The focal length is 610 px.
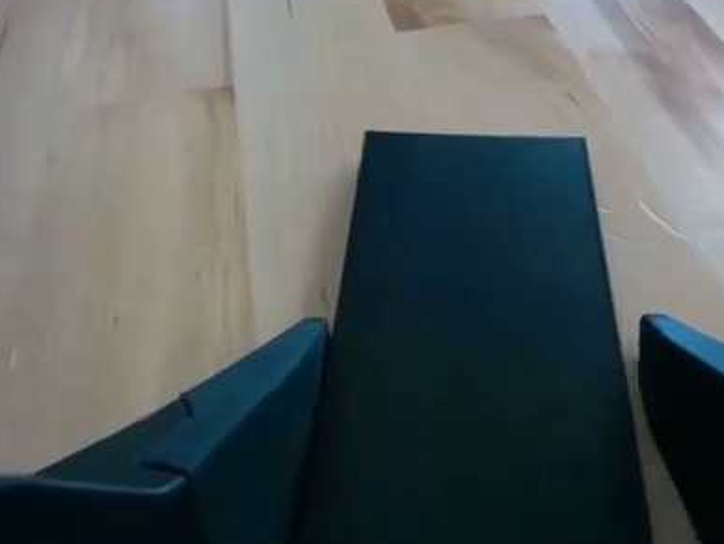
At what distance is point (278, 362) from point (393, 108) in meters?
0.084

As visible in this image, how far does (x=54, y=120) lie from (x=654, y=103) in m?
0.149

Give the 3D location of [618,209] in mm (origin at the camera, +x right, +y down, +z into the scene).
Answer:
(56, -14, 125)

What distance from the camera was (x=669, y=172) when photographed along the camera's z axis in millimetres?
130

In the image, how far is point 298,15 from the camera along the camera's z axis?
0.573 feet

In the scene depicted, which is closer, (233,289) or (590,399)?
(590,399)

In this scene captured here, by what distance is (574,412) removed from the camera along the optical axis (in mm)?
90

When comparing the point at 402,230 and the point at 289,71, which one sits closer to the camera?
the point at 402,230

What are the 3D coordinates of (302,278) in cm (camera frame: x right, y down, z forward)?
(-1.1, 0.1, 12.3)

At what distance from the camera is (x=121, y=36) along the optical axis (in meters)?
0.175

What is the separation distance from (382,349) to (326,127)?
0.224ft

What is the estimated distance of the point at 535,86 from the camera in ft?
0.492

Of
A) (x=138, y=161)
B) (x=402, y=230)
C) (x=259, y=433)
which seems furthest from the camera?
(x=138, y=161)

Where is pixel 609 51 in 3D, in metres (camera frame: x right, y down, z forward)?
(0.068, -0.061, 0.156)

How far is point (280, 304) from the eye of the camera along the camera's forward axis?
12.1 cm

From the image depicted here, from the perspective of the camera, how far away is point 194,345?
11.7cm

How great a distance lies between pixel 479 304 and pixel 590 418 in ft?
0.086

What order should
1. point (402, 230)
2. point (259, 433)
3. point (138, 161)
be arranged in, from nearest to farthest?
point (259, 433), point (402, 230), point (138, 161)

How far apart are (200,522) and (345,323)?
4.6cm

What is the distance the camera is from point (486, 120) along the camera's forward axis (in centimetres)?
14.5

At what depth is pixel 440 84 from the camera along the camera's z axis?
0.502 ft

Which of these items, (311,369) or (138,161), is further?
(138,161)

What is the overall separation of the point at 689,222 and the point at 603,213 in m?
0.019
